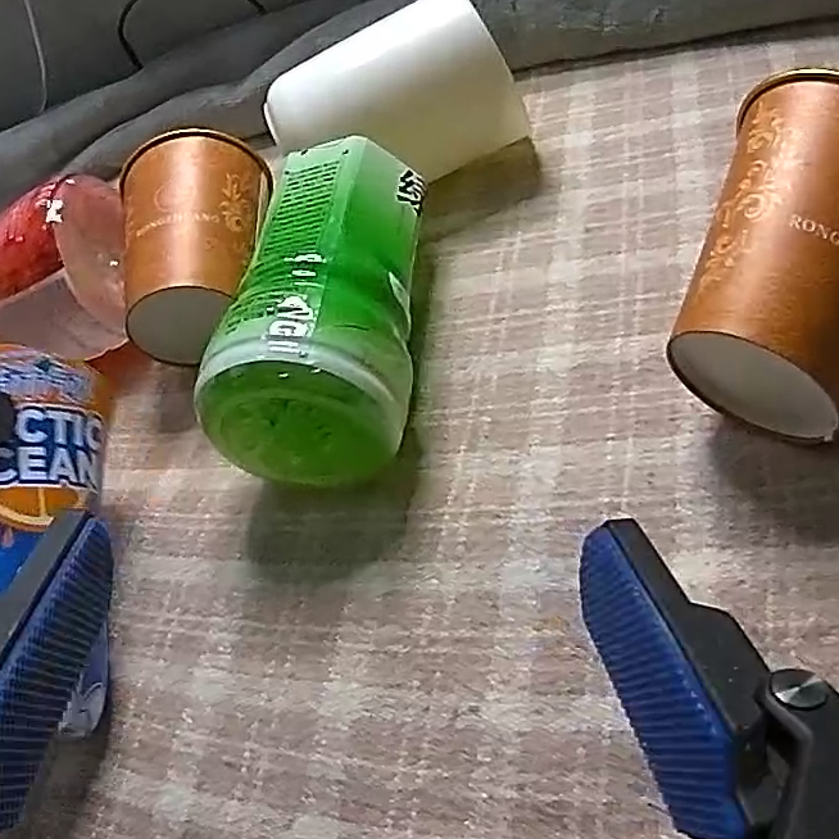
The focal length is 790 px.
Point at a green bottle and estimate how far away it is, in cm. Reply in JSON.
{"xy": [308, 359], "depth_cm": 21.9}
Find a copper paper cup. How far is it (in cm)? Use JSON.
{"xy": [835, 191], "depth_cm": 16.7}
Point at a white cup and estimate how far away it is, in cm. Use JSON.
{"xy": [422, 81], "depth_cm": 29.4}
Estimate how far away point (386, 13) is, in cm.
37.9
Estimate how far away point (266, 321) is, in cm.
23.0
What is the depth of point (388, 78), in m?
0.297
